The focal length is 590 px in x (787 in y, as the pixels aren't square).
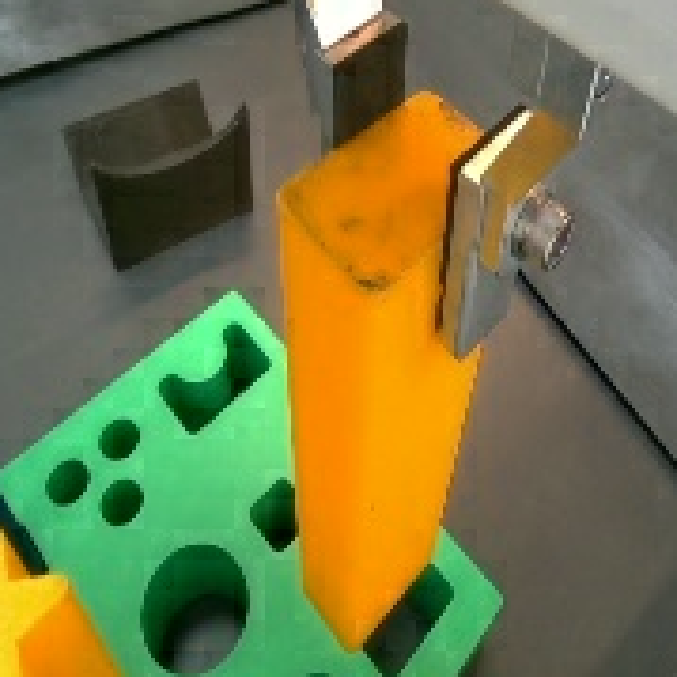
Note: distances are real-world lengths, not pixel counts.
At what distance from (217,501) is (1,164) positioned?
354mm

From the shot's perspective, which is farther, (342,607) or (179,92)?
(179,92)

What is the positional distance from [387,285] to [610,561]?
1.062ft

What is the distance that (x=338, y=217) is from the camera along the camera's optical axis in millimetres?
130

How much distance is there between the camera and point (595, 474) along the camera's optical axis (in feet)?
1.32

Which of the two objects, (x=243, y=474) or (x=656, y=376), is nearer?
(x=243, y=474)

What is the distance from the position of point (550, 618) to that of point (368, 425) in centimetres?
26.4

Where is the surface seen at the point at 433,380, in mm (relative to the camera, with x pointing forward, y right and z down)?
(157, 25, 8)

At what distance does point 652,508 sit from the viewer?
39.1cm

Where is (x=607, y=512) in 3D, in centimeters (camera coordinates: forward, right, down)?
(38.8, 18.3, 8.9)

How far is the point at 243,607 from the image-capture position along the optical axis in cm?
33.8

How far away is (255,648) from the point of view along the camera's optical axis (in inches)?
11.32

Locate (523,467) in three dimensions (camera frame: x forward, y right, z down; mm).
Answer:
(404, 130, 67)

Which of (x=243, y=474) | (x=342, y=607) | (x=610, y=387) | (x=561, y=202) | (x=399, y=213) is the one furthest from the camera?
(x=561, y=202)

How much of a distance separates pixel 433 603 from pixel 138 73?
492 millimetres

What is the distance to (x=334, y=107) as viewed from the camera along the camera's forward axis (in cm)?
13.2

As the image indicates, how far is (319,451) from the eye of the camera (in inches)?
6.60

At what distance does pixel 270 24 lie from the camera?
2.215 feet

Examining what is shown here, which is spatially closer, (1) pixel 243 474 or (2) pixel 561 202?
(1) pixel 243 474

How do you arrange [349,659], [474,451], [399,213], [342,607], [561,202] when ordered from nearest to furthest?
[399,213] < [342,607] < [349,659] < [474,451] < [561,202]

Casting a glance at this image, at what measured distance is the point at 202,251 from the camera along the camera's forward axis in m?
0.49

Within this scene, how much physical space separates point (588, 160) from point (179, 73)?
0.40 meters

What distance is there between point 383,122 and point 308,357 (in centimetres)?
4.6
